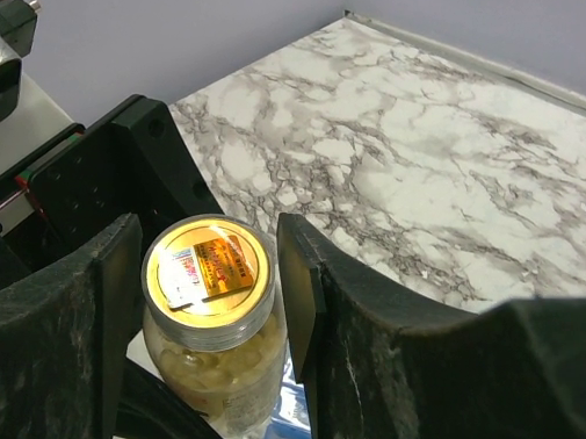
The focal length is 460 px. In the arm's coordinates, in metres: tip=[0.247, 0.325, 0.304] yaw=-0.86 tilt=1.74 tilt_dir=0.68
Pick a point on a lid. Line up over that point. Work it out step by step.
Lid: at (208, 268)
Where the gripper would land: (208, 222)
Error right in the picture: about 0.001 m
Error up in the picture: about -0.019 m
Picture right, in the arm's axes = (cos(yaw), sin(yaw)) = (cos(-0.86), sin(-0.86)) = (0.652, -0.758)
Picture up, in the arm's axes = (-sin(yaw), cos(yaw)) = (0.758, 0.652)
Move = error right * picture right + error up * picture up = 0.001 * (0.652, -0.758) + (-0.019) * (0.758, 0.652) = (-0.014, -0.013) m
New position = tip + move = (0.247, 0.325) + (-0.014, -0.013) = (0.233, 0.312) m
Distance to move = sqrt((-0.014)^2 + (-0.013)^2) = 0.019 m
Lined up before the move (within 0.02 m)? 0.019 < 0.02, so yes
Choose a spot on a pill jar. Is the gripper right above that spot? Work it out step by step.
Pill jar: at (212, 325)
Where the gripper would land: (208, 222)
Error right in the picture: about 0.002 m
Error up in the picture: about -0.036 m
Picture right, in the arm's axes = (cos(yaw), sin(yaw)) = (cos(-0.86), sin(-0.86)) = (0.652, -0.758)
Picture up, in the arm's axes = (-sin(yaw), cos(yaw)) = (0.758, 0.652)
Move = error right * picture right + error up * picture up = 0.002 * (0.652, -0.758) + (-0.036) * (0.758, 0.652) = (-0.026, -0.025) m
New position = tip + move = (0.247, 0.325) + (-0.026, -0.025) = (0.221, 0.300) m
Distance to move = sqrt((-0.026)^2 + (-0.025)^2) = 0.036 m
Lined up (within 0.02 m)? 0.036 >= 0.02, so no
